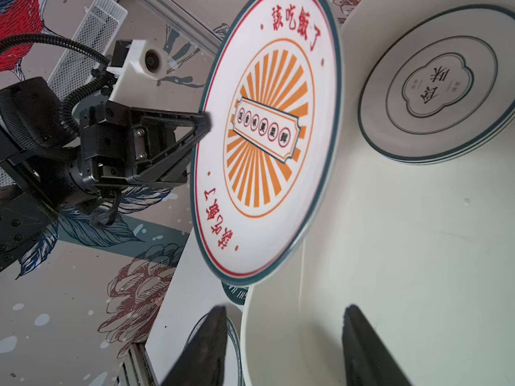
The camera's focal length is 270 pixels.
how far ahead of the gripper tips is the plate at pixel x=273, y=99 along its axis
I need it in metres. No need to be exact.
about 0.11 m
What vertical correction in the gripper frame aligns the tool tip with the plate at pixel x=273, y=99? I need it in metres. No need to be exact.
up 0.04 m
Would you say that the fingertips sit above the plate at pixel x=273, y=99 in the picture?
no
